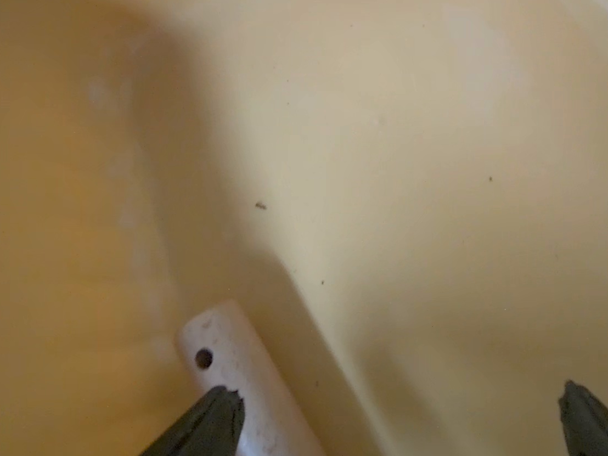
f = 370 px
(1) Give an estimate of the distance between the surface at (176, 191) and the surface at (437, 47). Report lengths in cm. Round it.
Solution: 13
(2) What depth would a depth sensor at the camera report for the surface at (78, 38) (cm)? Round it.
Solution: 18
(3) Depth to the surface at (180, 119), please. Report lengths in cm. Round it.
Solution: 18
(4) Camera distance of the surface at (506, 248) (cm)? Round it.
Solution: 12
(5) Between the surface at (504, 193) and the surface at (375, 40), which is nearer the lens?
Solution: surface at (504, 193)
